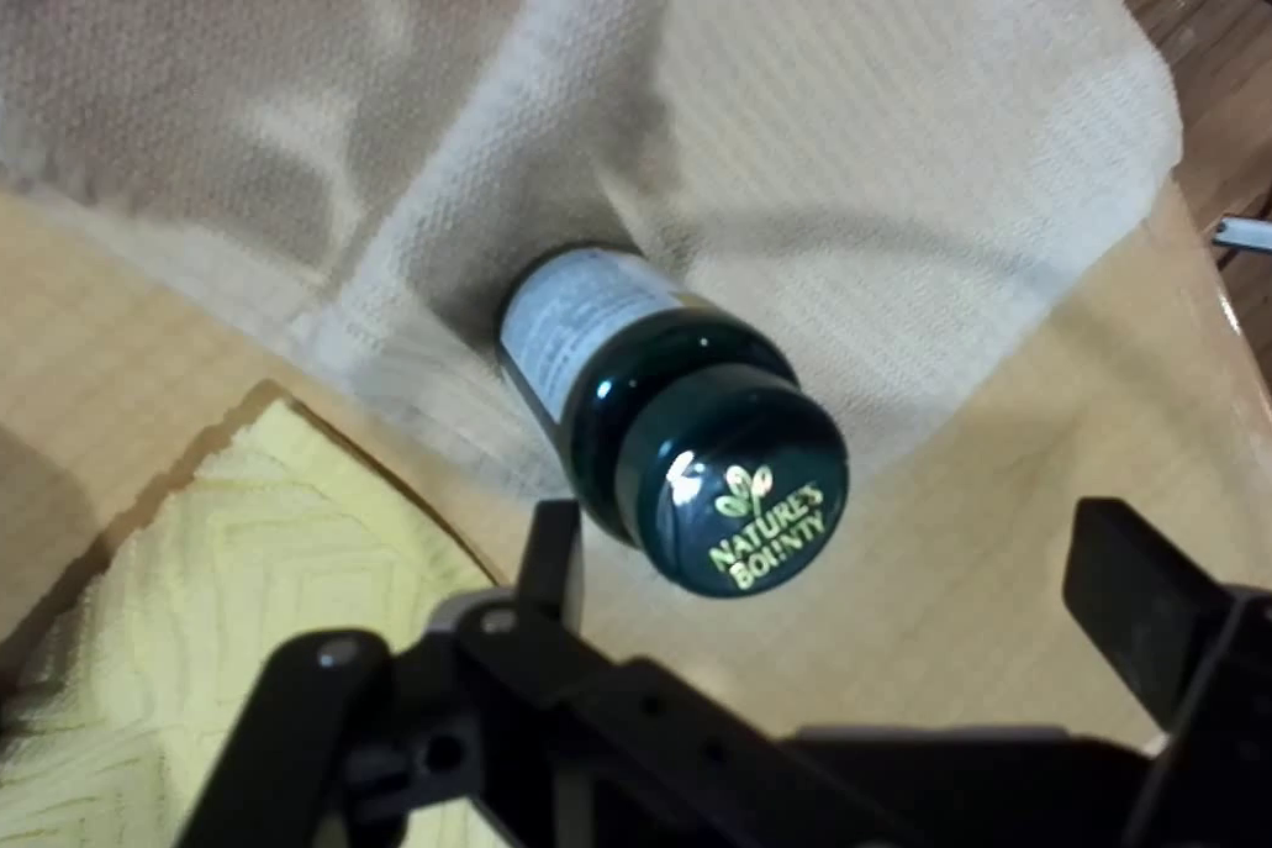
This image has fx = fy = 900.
**Question:** What horizontal direction, left or right, takes the large yellow cloth @ (288, 551) to the cream cloth @ (880, 164) in this picture? Answer in JSON.
**Answer:** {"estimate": "right"}

**Question:** Which way in the image, up or down, should the robot move the small dark bottle to put it at the cream cloth @ (880, 164)? Answer in JSON.
**Answer:** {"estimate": "up"}

**Question:** In terms of the image's left and right, which way does the small dark bottle go to reach the large yellow cloth @ (288, 551)? Answer in JSON.
**Answer:** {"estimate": "left"}

**Question:** The direction from the large yellow cloth @ (288, 551) to the cream cloth @ (880, 164) in the image: down or up? Answer in JSON.
**Answer:** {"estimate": "up"}

**Question:** Does the small dark bottle come in narrower than 20 mm? Answer in JSON.
**Answer:** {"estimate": false}

**Question:** To reach the small dark bottle, which is stationary, would the cream cloth @ (880, 164) move closer to the camera or farther from the camera? Answer in JSON.
**Answer:** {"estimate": "closer"}

